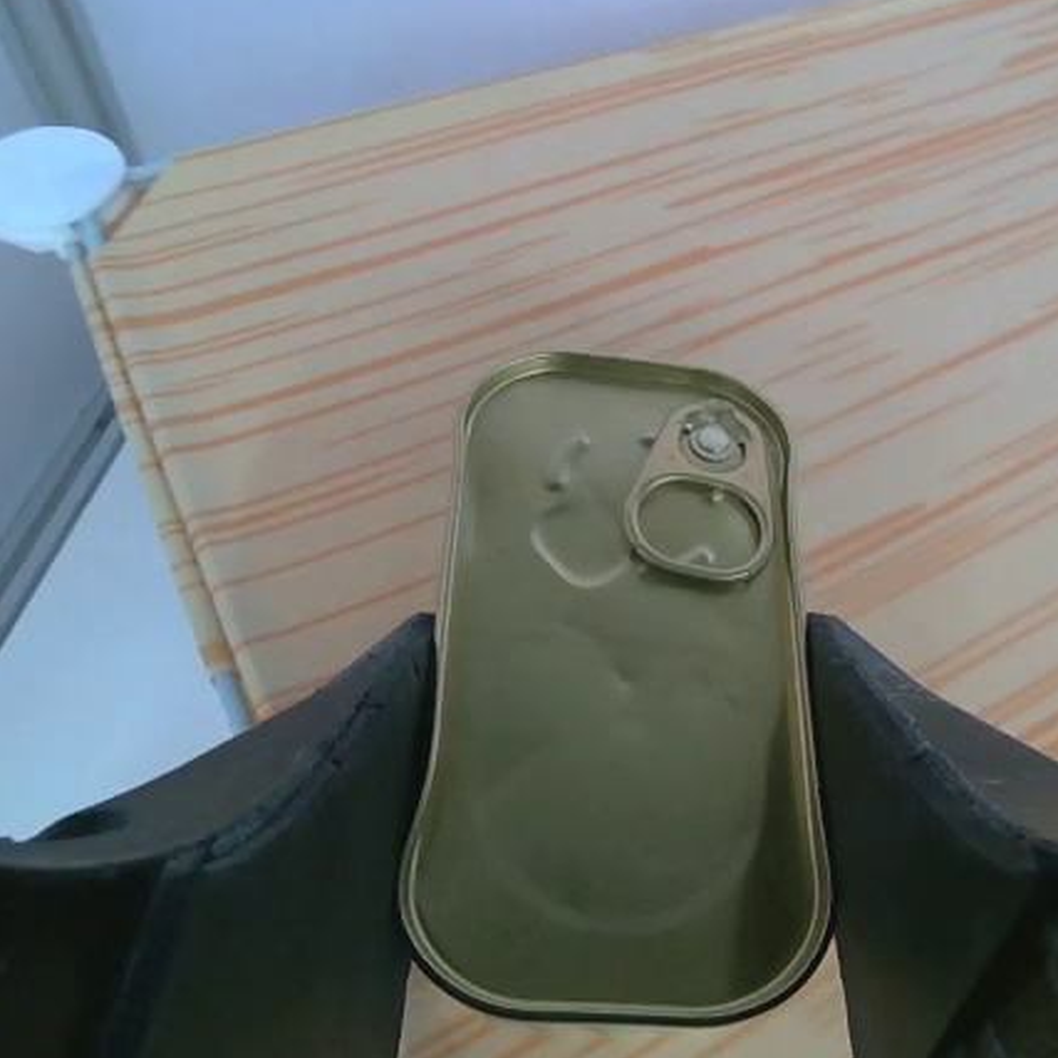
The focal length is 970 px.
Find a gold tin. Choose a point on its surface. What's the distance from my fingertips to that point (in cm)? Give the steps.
Where the fingertips would meet: at (622, 645), depth ~ 14.9 cm
Gold tin: at (615, 858), depth ~ 12.3 cm
Ahead = object depth - fingertip depth = 12.3 - 14.9 = -2.6 cm
Right of the fingertips ~ 0.0 cm
Down from the fingertips ~ 2.4 cm
Total distance = sqrt(ahead**2 + right**2 + down**2) = sqrt((-2.6)**2 + 0.0**2 + 2.4**2) = 3.5 cm
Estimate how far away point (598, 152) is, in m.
0.262
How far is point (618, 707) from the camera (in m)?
0.133
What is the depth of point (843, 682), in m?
0.119
